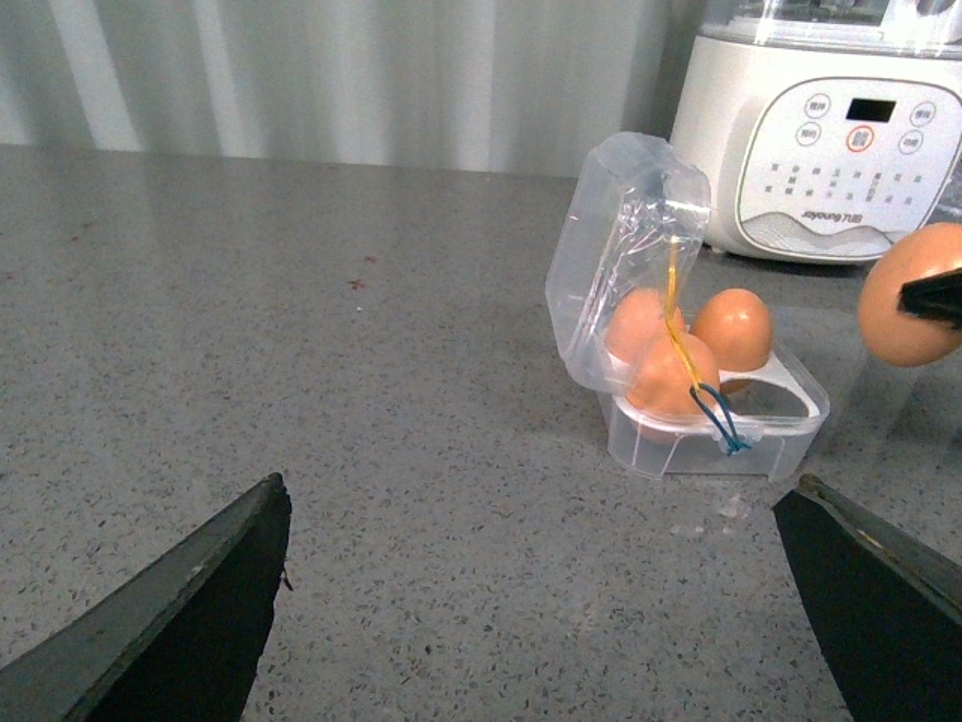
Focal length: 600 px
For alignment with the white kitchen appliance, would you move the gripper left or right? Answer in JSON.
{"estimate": "right"}
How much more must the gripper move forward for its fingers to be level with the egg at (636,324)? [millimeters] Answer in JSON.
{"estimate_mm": 134}
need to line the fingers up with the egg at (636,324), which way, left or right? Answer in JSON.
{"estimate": "right"}
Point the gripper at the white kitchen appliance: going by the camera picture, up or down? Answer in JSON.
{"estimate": "up"}
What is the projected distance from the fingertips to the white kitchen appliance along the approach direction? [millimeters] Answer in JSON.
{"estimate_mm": 381}
